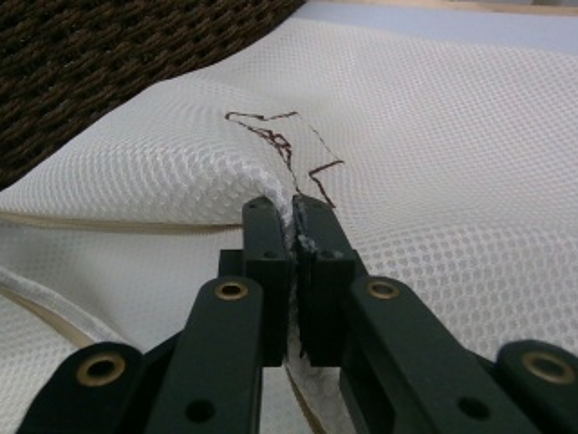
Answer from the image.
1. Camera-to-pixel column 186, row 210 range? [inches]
Approx. 5.1 inches.
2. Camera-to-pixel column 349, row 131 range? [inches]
Approx. 9.4 inches.
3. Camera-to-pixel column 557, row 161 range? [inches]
Approx. 8.1 inches.
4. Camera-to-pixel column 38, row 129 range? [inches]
Approx. 8.5 inches.
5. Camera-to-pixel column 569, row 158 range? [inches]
Approx. 8.1 inches.
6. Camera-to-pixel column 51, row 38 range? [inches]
Approx. 8.0 inches.
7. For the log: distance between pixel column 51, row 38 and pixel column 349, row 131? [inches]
Approx. 6.9 inches.
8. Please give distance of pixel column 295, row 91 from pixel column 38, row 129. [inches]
Approx. 6.4 inches.
